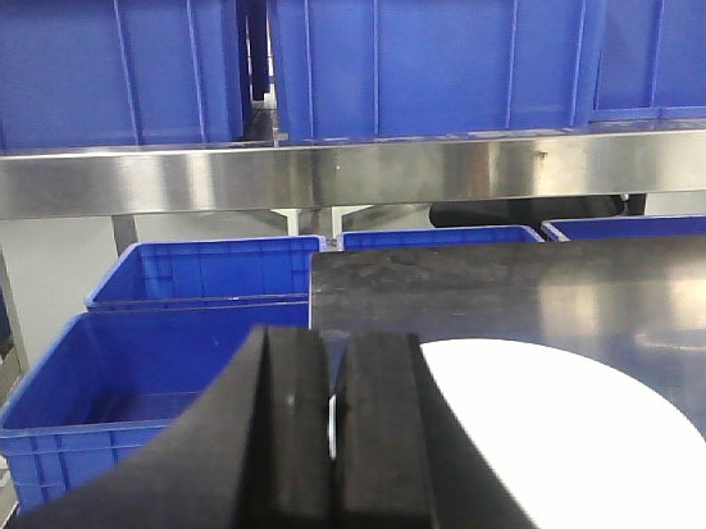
what is the distance from camera to pixel <32, 383> minus the distance to pixel <182, 183>
Answer in cm. A rough figure will do. Just the number.

31

From the camera, how far is pixel <228, 159>? Answer in cm. A rough figure will do. Just the number.

58

Distance, pixel <182, 183> to pixel <32, 383>? Answer in cm. A rough figure will do. Just the number.

49

Does pixel <478, 249> sit beyond the 140 cm mark from the camera?

no

What's the depth to pixel <333, 523>? Answer in cm. A rough figure will do. Just the number.

8

Pixel <675, 162> is how far from the camera? Answer in cm. A rough figure will do. Just the number.

60

